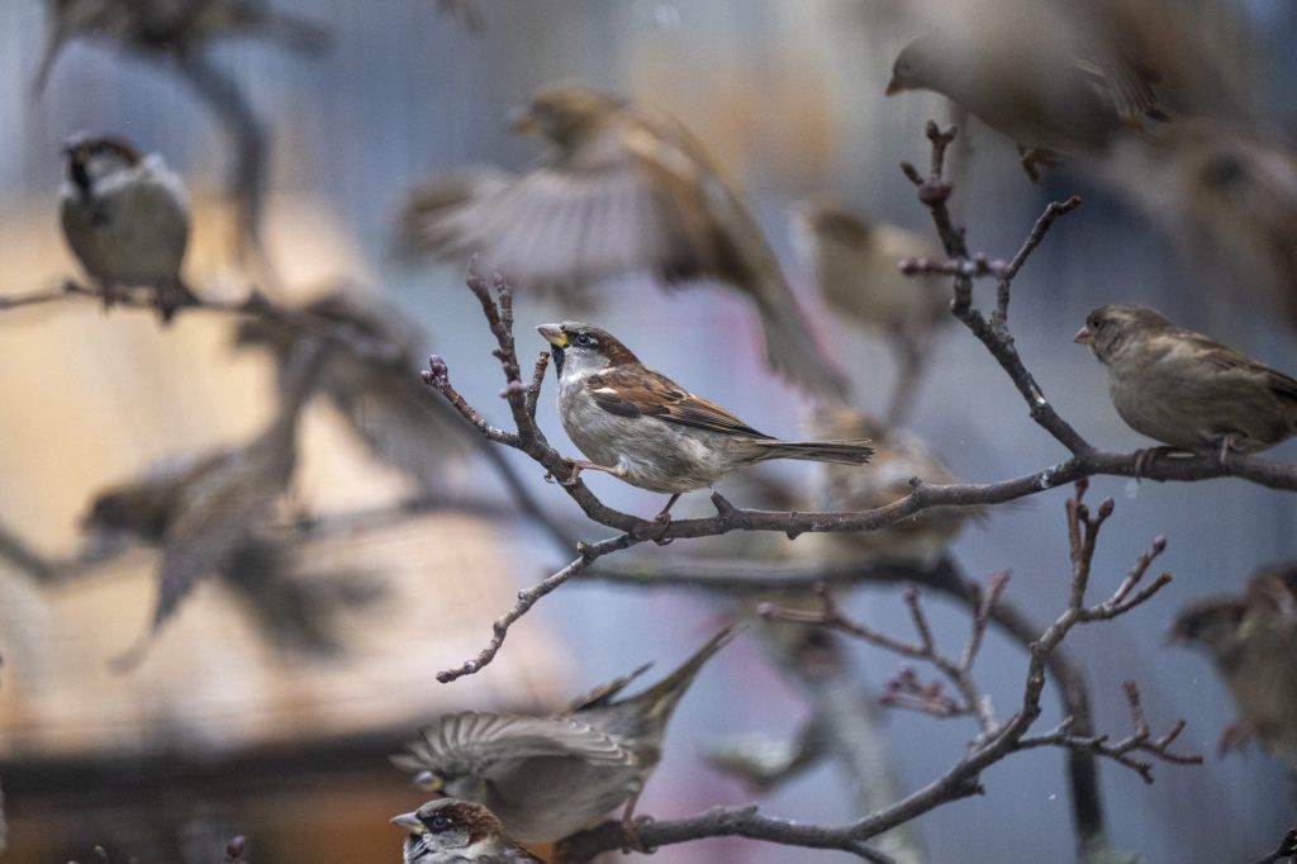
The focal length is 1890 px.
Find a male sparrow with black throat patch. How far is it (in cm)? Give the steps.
Pixel: (657, 422)
Endpoints: (559, 383), (863, 464)
Size in pixels = √((863 - 559)² + (464 - 383)²) = 315 px
Actual size ≈ 13.0 cm
Depth = focal length × actual size / size in pixels = 1890 × 13.0 / 315 = 78.0 cm
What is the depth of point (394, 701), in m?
1.140
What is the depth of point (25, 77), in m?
1.093
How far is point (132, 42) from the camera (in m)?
1.104
